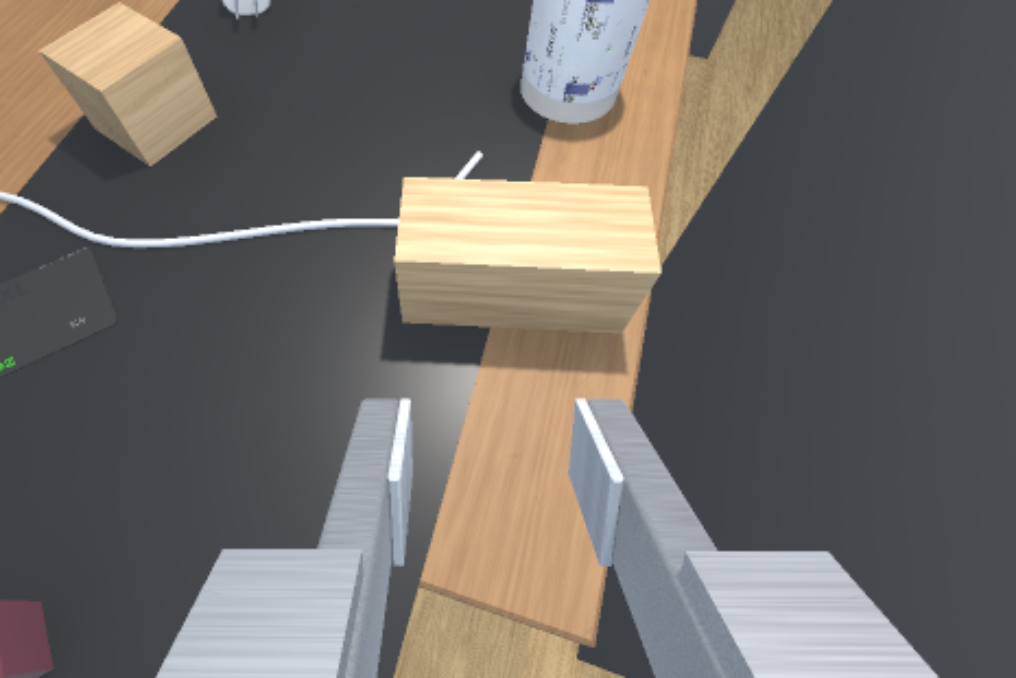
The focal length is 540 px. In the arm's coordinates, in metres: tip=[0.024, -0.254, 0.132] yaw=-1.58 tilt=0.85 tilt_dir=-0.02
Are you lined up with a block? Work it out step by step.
Block: at (525, 254)
Going straight down, the gripper lands at: (468, 513)
Offset right in the picture ≈ 0.022 m
Offset up in the picture ≈ 0.093 m
Picture right, in the arm's axes = (cos(yaw), sin(yaw)) = (cos(-1.58), sin(-1.58)) = (-0.009, -1.000)
Picture up, in the arm's axes = (-sin(yaw), cos(yaw)) = (1.000, -0.009)
Move = offset right × picture right + offset up × picture up = 0.022 × (-0.009, -1.000) + 0.093 × (1.000, -0.009) = (0.093, -0.023) m
Goal = tip + move = (0.024, -0.254) + (0.093, -0.023) = (0.117, -0.277) m
Length of the move = √(0.093² + (-0.023)²) = 0.096 m
Lined up (within 0.02 m)? 0.096 ≥ 0.02, so no
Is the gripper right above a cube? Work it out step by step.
Cube: at (132, 82)
Going straight down, the gripper lands at: (468, 513)
Offset right in the picture ≈ -0.172 m
Offset up in the picture ≈ 0.206 m
Picture right, in the arm's axes = (cos(yaw), sin(yaw)) = (cos(-1.58), sin(-1.58)) = (-0.009, -1.000)
Picture up, in the arm's axes = (-sin(yaw), cos(yaw)) = (1.000, -0.009)
Move = offset right × picture right + offset up × picture up = -0.172 × (-0.009, -1.000) + 0.206 × (1.000, -0.009) = (0.208, 0.170) m
Goal = tip + move = (0.024, -0.254) + (0.208, 0.170) = (0.232, -0.084) m
Length of the move = √(0.208² + 0.170²) = 0.269 m
Lined up (within 0.02 m)? 0.269 ≥ 0.02, so no
